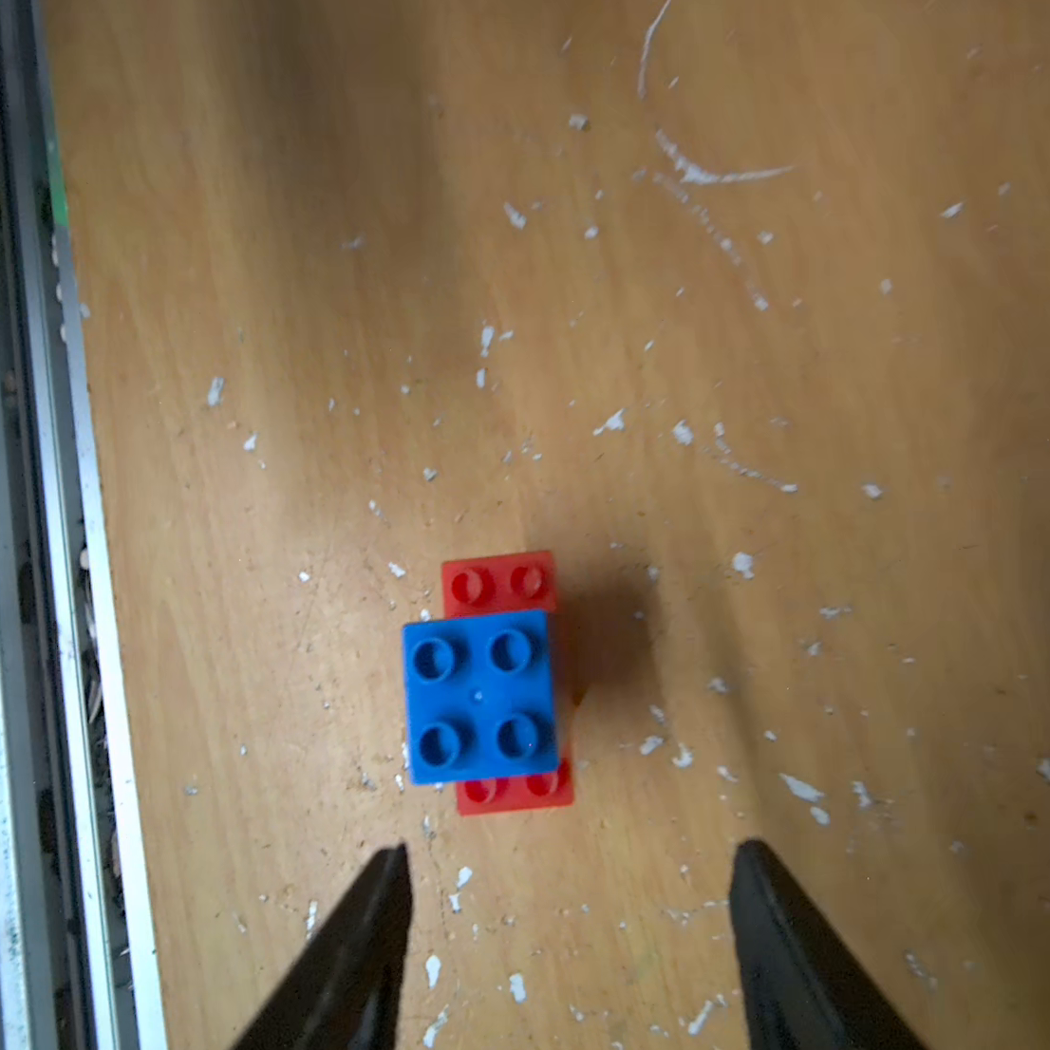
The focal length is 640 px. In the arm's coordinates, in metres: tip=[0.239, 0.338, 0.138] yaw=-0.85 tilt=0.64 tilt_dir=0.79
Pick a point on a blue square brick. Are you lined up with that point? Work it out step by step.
Blue square brick: at (480, 698)
Where the gripper would land if it went straight down: (573, 741)
Gap right in the picture ≈ -0.017 m
Gap up in the picture ≈ 0.022 m
Picture right, in the arm's axes = (cos(yaw), sin(yaw)) = (cos(-0.85), sin(-0.85)) = (0.660, -0.751)
Picture up, in the arm's axes = (-sin(yaw), cos(yaw)) = (0.751, 0.660)
Move = gap right × picture right + gap up × picture up = -0.017 × (0.660, -0.751) + 0.022 × (0.751, 0.660) = (0.005, 0.027) m
Target = tip + move = (0.239, 0.338) + (0.005, 0.027) = (0.244, 0.365) m
Length of the move = √(0.005² + 0.027²) = 0.027 m
Lined up (within 0.02 m)? 0.027 ≥ 0.02, so no
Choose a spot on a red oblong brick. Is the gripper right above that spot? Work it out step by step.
Red oblong brick: at (498, 585)
Where the gripper would land if it went straight down: (573, 741)
Gap right in the picture ≈ -0.019 m
Gap up in the picture ≈ 0.046 m
Picture right, in the arm's axes = (cos(yaw), sin(yaw)) = (cos(-0.85), sin(-0.85)) = (0.660, -0.751)
Picture up, in the arm's axes = (-sin(yaw), cos(yaw)) = (0.751, 0.660)
Move = gap right × picture right + gap up × picture up = -0.019 × (0.660, -0.751) + 0.046 × (0.751, 0.660) = (0.022, 0.045) m
Target = tip + move = (0.239, 0.338) + (0.022, 0.045) = (0.261, 0.383) m
Length of the move = √(0.022² + 0.045²) = 0.050 m
Lined up (within 0.02 m)? 0.050 ≥ 0.02, so no
